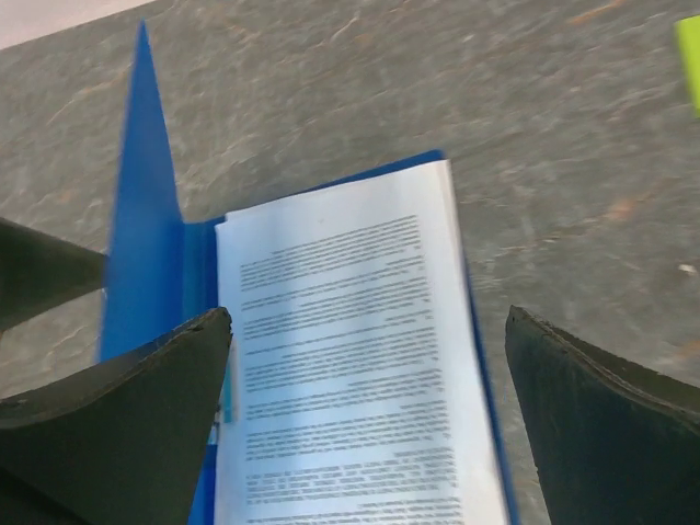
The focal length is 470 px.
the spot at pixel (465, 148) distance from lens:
37.7 centimeters
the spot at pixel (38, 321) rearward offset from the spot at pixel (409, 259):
14.9 centimeters
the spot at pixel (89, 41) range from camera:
64.1 centimeters
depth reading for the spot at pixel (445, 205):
36.9 centimeters
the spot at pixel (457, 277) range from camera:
34.7 centimeters
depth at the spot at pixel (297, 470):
35.2 centimeters
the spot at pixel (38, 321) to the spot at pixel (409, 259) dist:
41.1 centimeters
